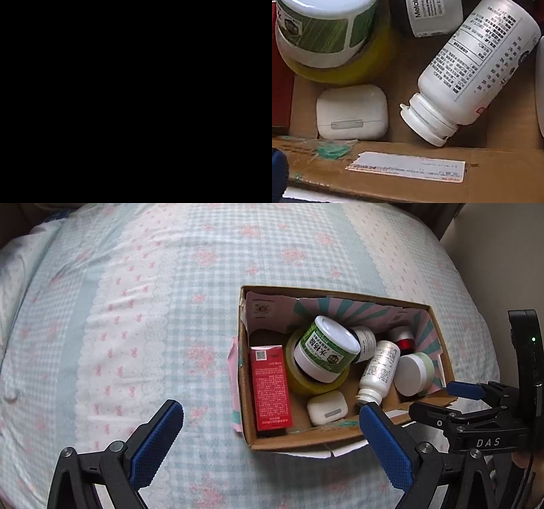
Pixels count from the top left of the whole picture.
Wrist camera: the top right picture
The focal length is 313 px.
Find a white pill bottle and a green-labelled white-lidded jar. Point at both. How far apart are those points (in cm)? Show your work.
White pill bottle: at (474, 63), depth: about 18.9 cm
Green-labelled white-lidded jar: at (326, 6), depth: about 17.3 cm
Offset in the image plane: about 9.3 cm
Depth offset = 18.9 - 17.3 = 1.6 cm
Distance = sqrt(offset in the image plane^2 + depth offset^2) = sqrt(9.3^2 + 1.6^2) = 9.4 cm
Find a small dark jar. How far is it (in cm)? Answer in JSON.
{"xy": [430, 3], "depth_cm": 20.0}
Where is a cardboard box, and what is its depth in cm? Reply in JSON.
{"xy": [507, 186], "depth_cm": 14.6}
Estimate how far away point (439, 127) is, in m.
0.200
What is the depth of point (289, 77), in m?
0.253
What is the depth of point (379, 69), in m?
0.236
